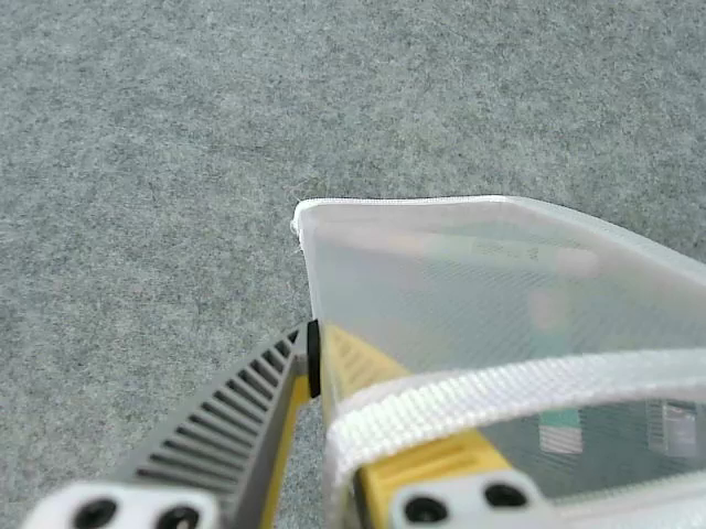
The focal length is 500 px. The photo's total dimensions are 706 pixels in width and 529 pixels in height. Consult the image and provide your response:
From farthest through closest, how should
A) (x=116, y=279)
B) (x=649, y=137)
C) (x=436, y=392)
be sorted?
1. (x=649, y=137)
2. (x=116, y=279)
3. (x=436, y=392)

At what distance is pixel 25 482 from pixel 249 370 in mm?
230

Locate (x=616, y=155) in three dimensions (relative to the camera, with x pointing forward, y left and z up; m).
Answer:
(0.299, -0.163, 0.062)

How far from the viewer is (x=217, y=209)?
0.929 ft

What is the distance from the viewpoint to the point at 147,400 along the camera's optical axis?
0.259 metres

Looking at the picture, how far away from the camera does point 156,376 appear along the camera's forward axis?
0.262m

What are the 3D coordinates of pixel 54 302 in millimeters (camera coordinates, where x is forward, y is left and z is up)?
(269, 152, -23)

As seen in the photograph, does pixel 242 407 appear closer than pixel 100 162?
Yes

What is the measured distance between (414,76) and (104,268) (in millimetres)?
211

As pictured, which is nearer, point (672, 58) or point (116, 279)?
point (116, 279)

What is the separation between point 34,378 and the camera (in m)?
0.260

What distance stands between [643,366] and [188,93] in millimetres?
280

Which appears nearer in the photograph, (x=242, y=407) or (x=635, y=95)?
(x=242, y=407)

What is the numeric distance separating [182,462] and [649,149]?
1.063 ft

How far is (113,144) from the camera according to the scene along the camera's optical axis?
29.0cm

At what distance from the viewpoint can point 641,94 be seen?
0.309 m

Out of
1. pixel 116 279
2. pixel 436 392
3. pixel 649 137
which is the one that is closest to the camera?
pixel 436 392

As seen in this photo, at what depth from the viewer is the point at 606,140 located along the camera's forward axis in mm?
301

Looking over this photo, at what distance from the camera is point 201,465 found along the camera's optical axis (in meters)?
0.068

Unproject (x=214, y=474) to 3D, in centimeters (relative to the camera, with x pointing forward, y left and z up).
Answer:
(6.7, 1.7, -2.9)

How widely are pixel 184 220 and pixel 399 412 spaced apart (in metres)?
0.232

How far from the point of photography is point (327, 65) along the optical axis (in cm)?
30.6
